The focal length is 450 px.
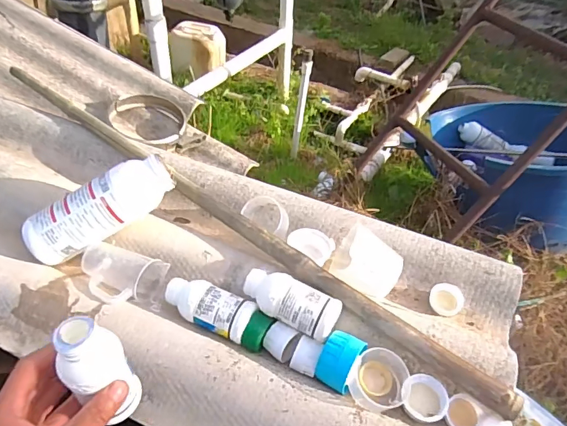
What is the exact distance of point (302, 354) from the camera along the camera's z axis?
1.505 ft

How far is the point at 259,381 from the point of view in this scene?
0.432 m

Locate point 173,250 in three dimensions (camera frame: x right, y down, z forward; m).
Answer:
(-0.138, 0.046, 0.553)

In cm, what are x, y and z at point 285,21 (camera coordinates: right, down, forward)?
(0.9, -89.3, 206.9)

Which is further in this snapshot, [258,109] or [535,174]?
[258,109]

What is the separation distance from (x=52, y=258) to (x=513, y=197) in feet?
4.302

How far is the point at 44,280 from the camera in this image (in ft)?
1.643

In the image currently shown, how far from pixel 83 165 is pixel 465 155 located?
1.469m

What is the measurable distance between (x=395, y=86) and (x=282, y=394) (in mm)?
2225

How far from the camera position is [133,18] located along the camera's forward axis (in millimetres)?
2367

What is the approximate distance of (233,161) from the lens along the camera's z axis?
117.3 centimetres

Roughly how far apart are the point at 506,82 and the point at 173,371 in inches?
102.27

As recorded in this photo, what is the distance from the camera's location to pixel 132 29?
2413 mm

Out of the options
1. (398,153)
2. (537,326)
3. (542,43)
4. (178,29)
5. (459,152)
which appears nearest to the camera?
(542,43)

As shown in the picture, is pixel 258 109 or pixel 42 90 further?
pixel 258 109

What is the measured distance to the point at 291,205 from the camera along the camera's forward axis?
61.3cm

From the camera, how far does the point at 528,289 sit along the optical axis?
1456 millimetres

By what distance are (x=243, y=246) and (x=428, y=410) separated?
0.279 meters

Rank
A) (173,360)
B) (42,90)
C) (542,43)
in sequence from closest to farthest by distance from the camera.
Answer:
1. (173,360)
2. (42,90)
3. (542,43)

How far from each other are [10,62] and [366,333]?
124.5cm

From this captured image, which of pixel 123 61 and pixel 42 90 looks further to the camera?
pixel 123 61

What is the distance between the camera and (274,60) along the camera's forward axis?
6.910 ft

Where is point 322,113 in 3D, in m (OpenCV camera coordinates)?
(0.198, -0.503, 2.263)
